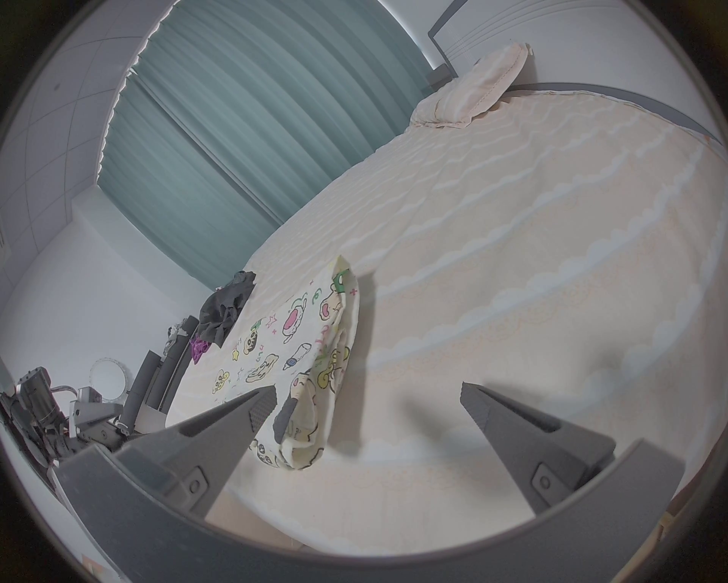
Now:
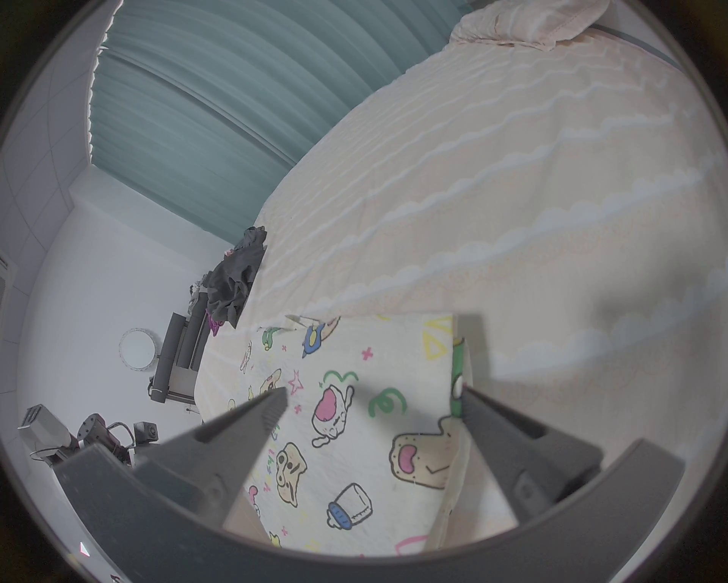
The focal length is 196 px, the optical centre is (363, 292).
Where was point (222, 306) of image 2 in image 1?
[212, 327]
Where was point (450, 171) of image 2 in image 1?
[377, 219]
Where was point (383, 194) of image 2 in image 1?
[342, 237]
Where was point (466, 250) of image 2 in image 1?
[375, 252]
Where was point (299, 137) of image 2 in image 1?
[288, 201]
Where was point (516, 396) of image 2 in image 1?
[391, 298]
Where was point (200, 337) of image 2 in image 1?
[175, 374]
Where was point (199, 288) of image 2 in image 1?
[178, 331]
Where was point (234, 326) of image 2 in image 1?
[220, 345]
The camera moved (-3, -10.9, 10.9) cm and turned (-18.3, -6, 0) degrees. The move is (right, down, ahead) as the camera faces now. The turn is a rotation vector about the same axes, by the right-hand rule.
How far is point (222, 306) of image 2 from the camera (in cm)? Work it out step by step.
Same point in image 1: (212, 327)
Lens distortion: too large to triangulate
Depth by eye ≈ 48.9 cm
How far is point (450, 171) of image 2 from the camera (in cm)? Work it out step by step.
Same point in image 1: (377, 219)
Lens distortion: too large to triangulate
Depth by eye ≈ 17.1 cm
